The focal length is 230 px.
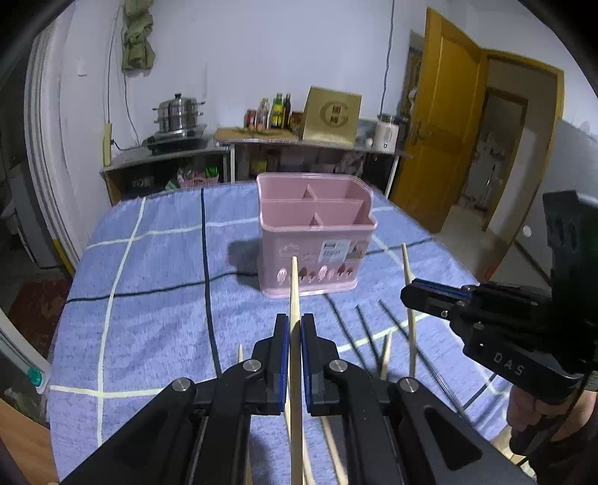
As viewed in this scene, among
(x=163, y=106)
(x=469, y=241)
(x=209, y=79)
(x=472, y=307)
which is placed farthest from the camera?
(x=469, y=241)

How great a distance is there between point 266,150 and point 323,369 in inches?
59.71

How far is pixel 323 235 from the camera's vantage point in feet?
0.872

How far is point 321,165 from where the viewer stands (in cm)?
152.5

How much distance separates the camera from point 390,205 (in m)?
0.601

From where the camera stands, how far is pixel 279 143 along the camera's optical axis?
1038 millimetres

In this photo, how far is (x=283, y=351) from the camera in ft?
0.294

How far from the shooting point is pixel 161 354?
220 millimetres

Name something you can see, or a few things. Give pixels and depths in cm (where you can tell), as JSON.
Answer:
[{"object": "yellow door", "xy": [437, 123], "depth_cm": 119.8}, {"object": "blue cloth", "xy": [150, 299], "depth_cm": 27.7}, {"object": "steel pot", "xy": [179, 112], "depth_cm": 91.4}, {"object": "gold box", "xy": [331, 118], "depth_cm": 103.5}, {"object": "wooden chopstick", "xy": [294, 284]}, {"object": "pink divided utensil basket", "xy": [316, 239], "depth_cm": 26.8}]

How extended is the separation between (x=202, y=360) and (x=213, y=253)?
0.191 m

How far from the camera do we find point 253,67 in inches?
42.34

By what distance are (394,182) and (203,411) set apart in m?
1.687

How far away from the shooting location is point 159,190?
1100mm

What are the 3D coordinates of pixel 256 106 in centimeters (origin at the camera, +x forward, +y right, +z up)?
(126.5, -26.9, 103.1)

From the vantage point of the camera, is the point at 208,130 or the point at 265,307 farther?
the point at 208,130

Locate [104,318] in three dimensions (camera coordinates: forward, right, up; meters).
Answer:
(0.235, -0.275, -0.081)

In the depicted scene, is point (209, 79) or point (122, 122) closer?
point (122, 122)

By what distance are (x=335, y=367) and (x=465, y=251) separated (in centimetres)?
239.9
